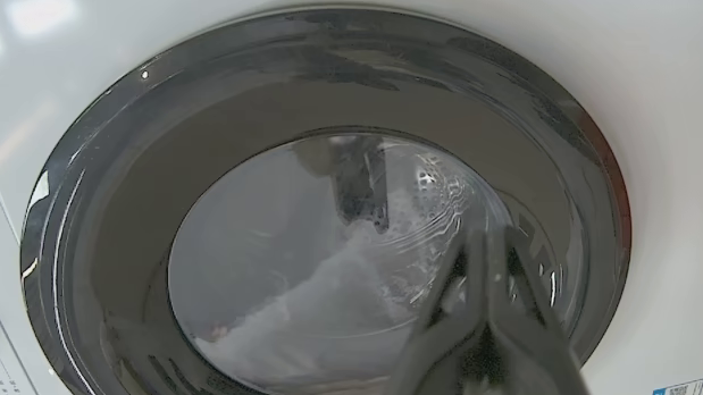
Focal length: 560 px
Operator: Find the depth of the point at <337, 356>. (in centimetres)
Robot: Roughly 54.4 centimetres.
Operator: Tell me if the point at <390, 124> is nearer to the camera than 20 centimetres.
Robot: no
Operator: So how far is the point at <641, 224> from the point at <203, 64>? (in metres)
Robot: Best guess: 0.364 metres.
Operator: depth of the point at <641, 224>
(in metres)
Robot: Looks like 0.460 metres.
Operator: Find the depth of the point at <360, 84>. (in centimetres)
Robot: About 37.3 centimetres.
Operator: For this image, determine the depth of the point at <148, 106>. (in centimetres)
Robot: Around 38.1 centimetres.
